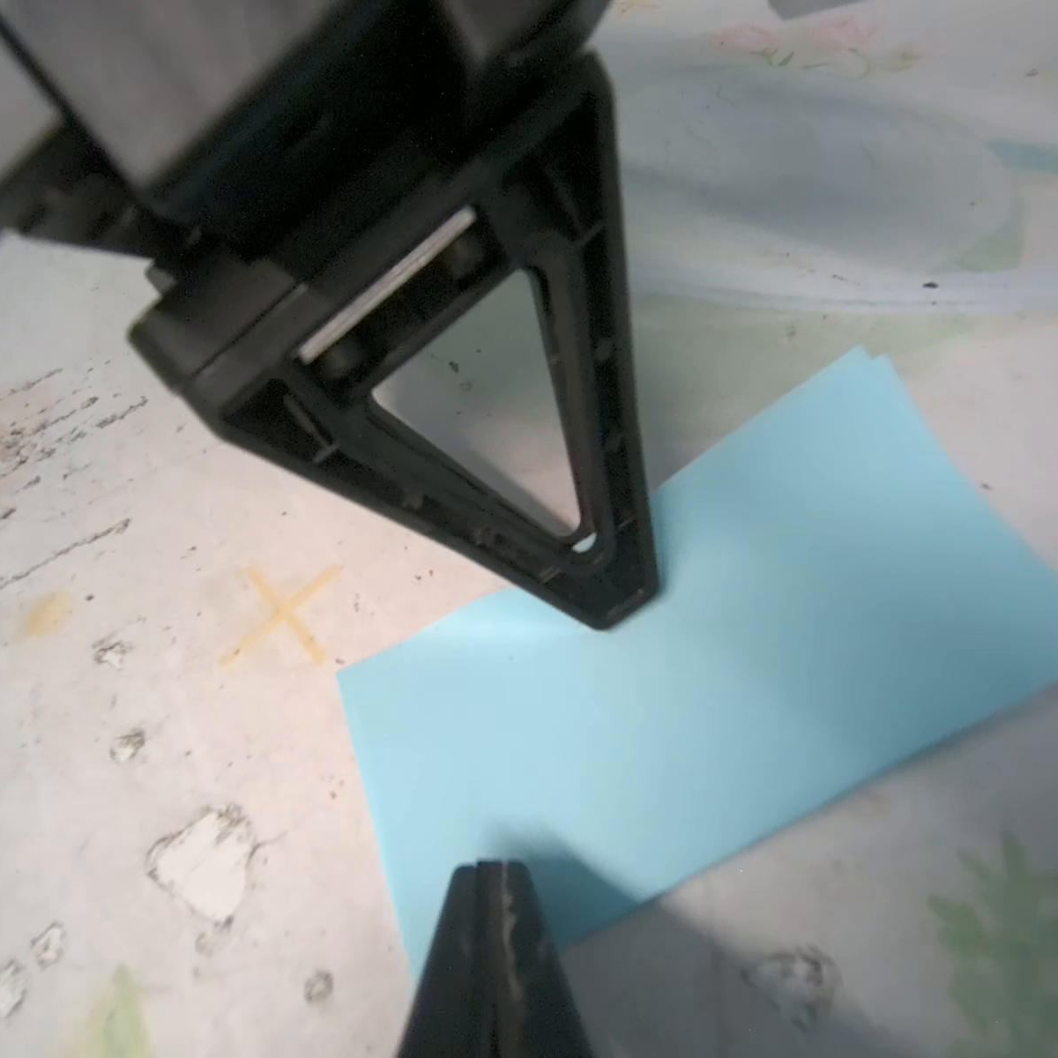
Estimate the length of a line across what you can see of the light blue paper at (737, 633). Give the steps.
Real span ≈ 13.6 cm
Edge pixels: (374, 822), (988, 504)
Span in the image = √((988 − 374)² + (822 − 504)²) = 691 px
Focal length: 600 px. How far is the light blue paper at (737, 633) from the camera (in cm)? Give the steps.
Distance = focal length × real span / span in the image = 600 × 13.6 / 691 = 11.8 cm
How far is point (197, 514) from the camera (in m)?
0.157
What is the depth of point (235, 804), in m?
0.115
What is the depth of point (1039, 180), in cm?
17.3
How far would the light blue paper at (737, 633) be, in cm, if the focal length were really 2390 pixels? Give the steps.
Distance = focal length × real span / span in the image = 2390 × 13.6 / 691 = 47.0 cm
